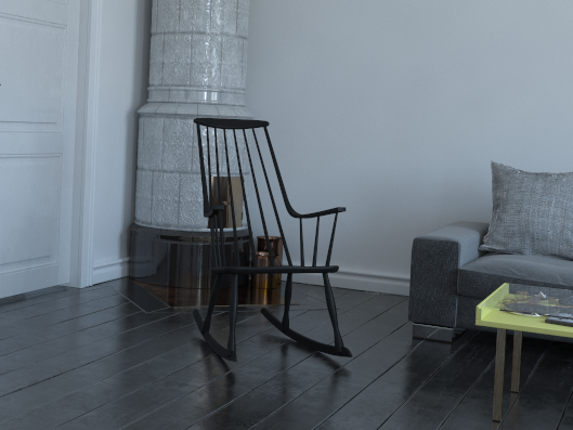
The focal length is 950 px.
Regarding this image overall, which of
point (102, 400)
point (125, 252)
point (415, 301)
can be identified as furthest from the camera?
point (125, 252)

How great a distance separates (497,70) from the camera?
556cm

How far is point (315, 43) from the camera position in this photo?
5.93 metres

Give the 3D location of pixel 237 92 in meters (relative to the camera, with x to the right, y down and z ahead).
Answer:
(-0.29, -0.74, 5.73)

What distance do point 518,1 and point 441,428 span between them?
9.91ft

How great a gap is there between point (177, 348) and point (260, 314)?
91 centimetres

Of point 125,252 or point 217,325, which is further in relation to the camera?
point 125,252

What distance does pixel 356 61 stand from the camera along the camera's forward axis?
19.2ft

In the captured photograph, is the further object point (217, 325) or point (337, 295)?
point (337, 295)

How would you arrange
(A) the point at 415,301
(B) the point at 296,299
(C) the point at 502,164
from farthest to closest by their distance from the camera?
(B) the point at 296,299 > (C) the point at 502,164 > (A) the point at 415,301

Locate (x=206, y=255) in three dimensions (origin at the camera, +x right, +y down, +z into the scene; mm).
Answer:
(-473, 235, 5623)

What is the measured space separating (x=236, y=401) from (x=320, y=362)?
71 cm

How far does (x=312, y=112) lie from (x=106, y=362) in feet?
8.63

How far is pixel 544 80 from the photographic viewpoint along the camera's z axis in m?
5.48

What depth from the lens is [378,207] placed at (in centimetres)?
587

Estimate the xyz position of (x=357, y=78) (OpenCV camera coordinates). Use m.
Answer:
(0.43, -0.83, 5.86)

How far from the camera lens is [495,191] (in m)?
5.09

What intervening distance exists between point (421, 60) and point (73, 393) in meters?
3.21

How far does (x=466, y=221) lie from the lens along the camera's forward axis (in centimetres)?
550

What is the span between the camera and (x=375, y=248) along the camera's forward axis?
19.3 feet

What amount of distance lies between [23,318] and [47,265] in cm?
75

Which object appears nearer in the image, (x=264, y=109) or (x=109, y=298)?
(x=109, y=298)

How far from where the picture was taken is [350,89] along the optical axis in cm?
588
